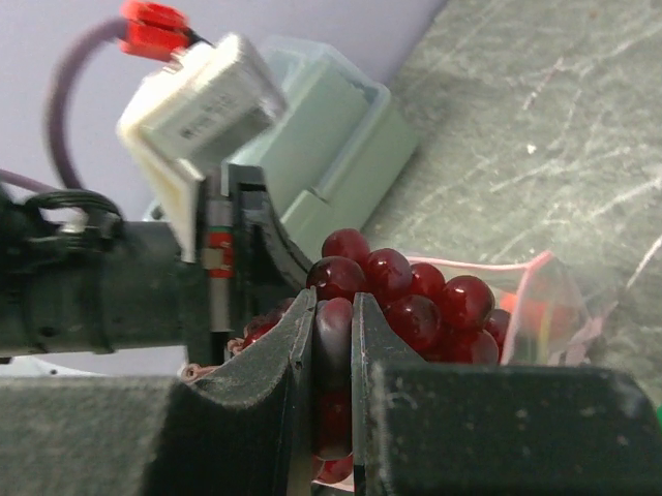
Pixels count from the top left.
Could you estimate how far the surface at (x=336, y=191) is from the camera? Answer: Roughly 59.3 cm.
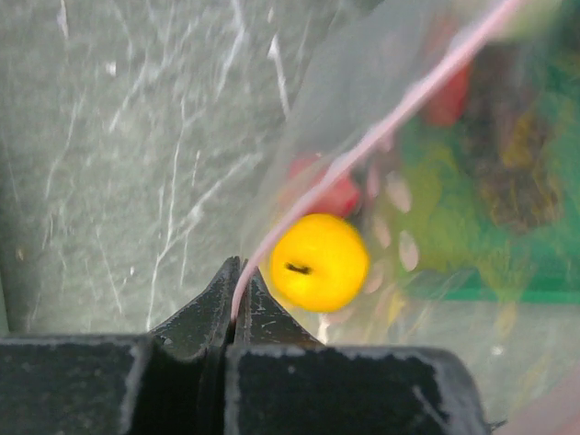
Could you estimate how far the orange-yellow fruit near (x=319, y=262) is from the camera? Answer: Roughly 29.7 cm.
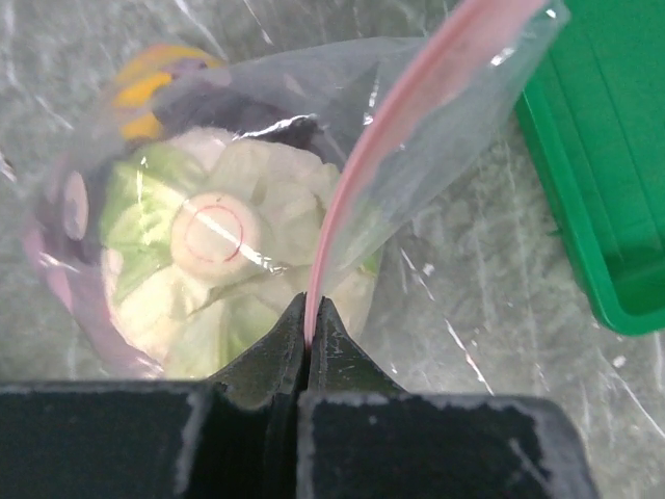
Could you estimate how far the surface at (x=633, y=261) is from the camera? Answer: Roughly 29.3 cm.
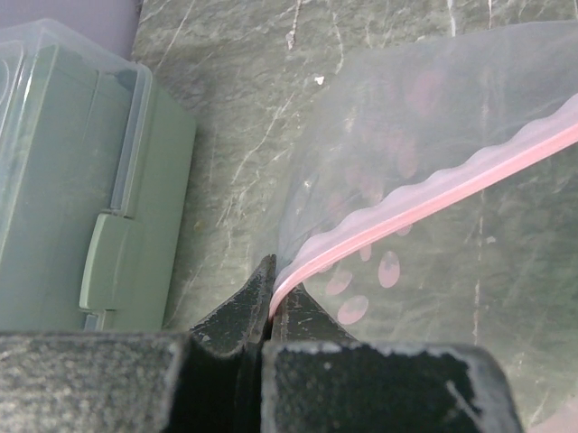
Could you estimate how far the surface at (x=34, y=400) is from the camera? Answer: Roughly 3.1 cm.
